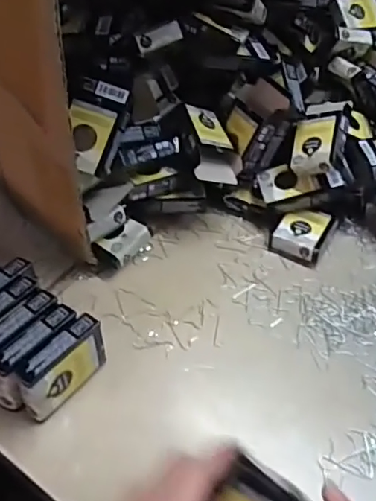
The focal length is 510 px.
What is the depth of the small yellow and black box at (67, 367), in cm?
41.6
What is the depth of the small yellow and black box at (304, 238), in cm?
56.7
